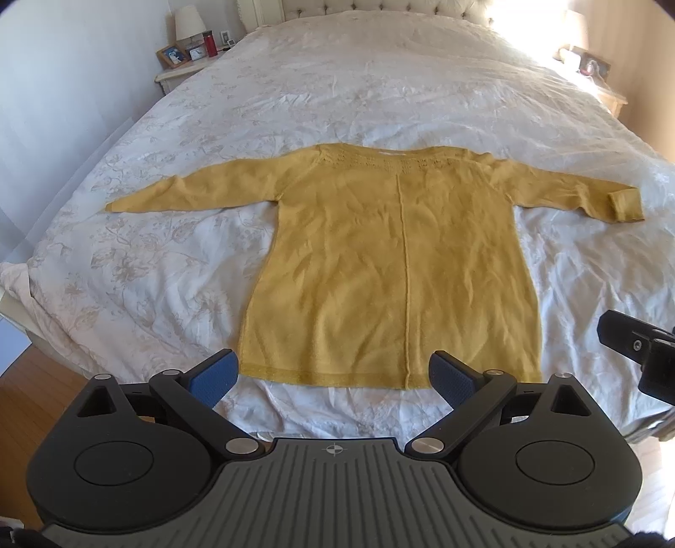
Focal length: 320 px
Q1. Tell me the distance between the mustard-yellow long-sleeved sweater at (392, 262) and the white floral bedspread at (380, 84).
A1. About 68.4 cm

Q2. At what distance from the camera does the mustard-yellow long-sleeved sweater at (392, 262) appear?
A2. About 44.2 cm

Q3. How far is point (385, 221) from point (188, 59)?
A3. About 196.8 cm

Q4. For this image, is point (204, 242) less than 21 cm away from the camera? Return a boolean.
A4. False

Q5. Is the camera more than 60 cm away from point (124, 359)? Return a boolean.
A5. False

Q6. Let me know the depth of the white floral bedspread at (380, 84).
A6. About 81.4 cm

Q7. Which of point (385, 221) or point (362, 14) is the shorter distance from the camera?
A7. Point (385, 221)

